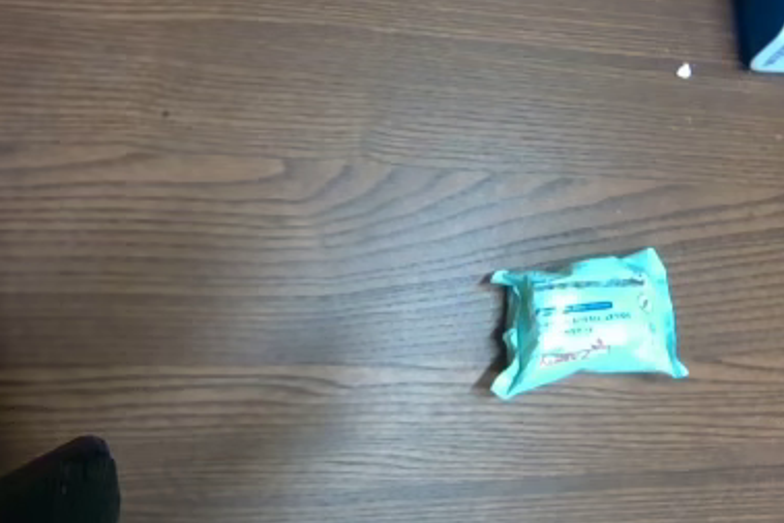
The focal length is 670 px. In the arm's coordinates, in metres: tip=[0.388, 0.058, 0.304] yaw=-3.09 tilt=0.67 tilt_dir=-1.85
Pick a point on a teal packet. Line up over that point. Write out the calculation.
Teal packet: at (592, 323)
Where the gripper would land: (324, 384)
Gap right in the picture ≈ 0.149 m
Gap up in the picture ≈ 0.037 m
Picture right, in the arm's axes = (cos(yaw), sin(yaw)) = (cos(-3.09), sin(-3.09)) = (-0.999, -0.052)
Picture up, in the arm's axes = (-sin(yaw), cos(yaw)) = (0.052, -0.999)
Move = gap right * picture right + gap up * picture up = 0.149 * (-0.999, -0.052) + 0.037 * (0.052, -0.999) = (-0.147, -0.045) m
Target = tip + move = (0.388, 0.058) + (-0.147, -0.045) = (0.241, 0.013) m
Length of the move = sqrt((-0.147)^2 + (-0.045)^2) = 0.154 m
Lined up already (within 0.02 m)? 0.154 >= 0.02, so no
